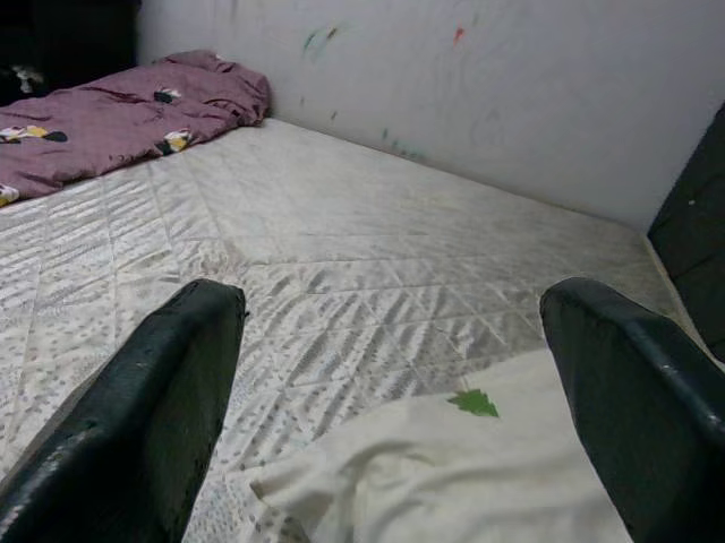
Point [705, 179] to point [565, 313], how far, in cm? About 128.4 cm
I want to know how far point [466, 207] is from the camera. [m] About 1.237 m
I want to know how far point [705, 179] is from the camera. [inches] About 43.3 in
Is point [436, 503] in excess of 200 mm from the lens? Yes
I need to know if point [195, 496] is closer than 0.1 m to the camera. Yes
